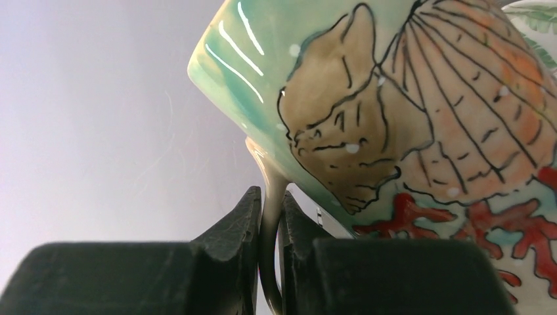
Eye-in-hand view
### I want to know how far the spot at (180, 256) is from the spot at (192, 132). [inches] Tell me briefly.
As the crow flies, the spot at (180, 256) to the spot at (192, 132) is 25.3 in.

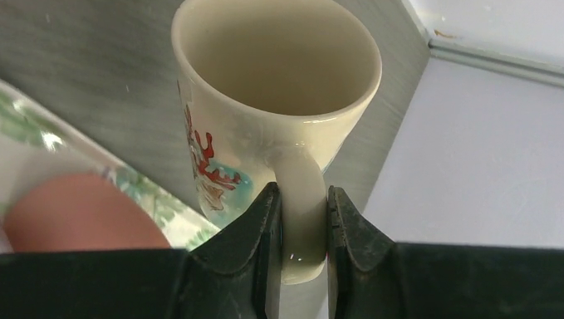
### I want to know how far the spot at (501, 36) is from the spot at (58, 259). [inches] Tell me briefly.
As the crow flies, the spot at (501, 36) to the spot at (58, 259) is 27.6 in.

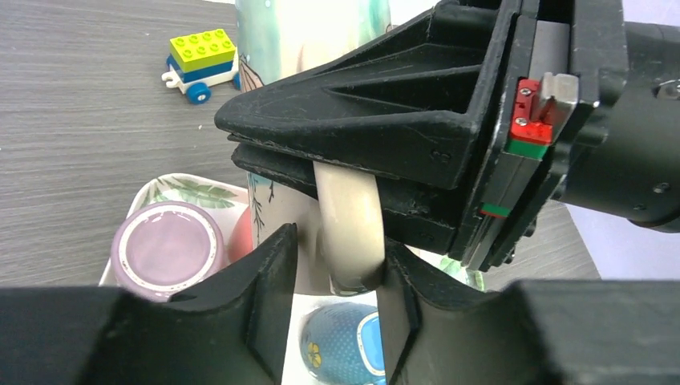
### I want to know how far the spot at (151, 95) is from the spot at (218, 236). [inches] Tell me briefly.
As the crow flies, the spot at (151, 95) to the spot at (218, 236) is 9.0 in.

